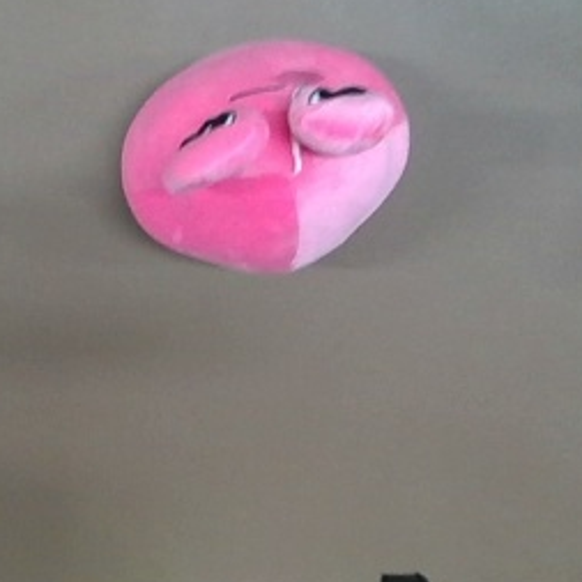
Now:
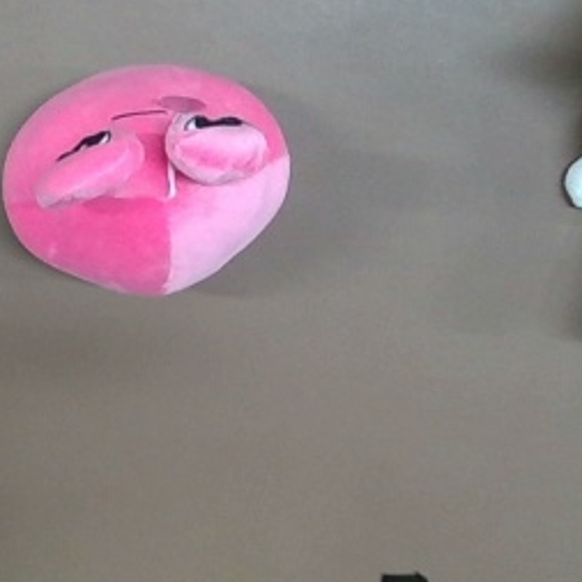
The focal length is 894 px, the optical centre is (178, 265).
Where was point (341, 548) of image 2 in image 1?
[484, 516]
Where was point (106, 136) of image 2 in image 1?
[230, 117]
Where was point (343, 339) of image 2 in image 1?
[473, 303]
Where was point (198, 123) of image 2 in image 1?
[321, 95]
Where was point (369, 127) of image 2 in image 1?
[487, 84]
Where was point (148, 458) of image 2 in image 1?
[281, 436]
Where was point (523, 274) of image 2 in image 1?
out of view
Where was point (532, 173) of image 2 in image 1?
out of view
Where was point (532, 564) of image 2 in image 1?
out of view
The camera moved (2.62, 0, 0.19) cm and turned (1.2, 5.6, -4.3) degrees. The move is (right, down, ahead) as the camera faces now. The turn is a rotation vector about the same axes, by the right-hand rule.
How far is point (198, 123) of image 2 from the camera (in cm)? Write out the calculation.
In image 1: (321, 95)
Lens distortion: small
Corrected for the turn = (321, 95) rotated by (-1.2, -5.6, 4.3) degrees = (244, 124)
Disparity in x = 244 - 198 = 46 px
Pixels from centre = 244 - 178 = 66 px
Depth = (focal length * move right - pixels from centre * move ahead) / disparity = (894 * 2.62 - 66 * 0.19) / 46 = (2342.28 - 12.54) / 46 = 2329.74 / 46 = 50.6 cm
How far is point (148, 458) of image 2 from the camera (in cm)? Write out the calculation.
In image 1: (281, 436)
Lens distortion: small
Corrected for the turn = (281, 436) rotated by (-1.2, -5.6, 4.3) degrees = (180, 458)
Disparity in x = 180 - 148 = 32 px
Pixels from centre = 180 - 178 = 2 px
Depth = (focal length * move right - pixels from centre * move ahead) / disparity = (894 * 2.62 - 2 * 0.19) / 32 = (2342.28 - 0.38) / 32 = 2341.9 / 32 = 73.2 cm
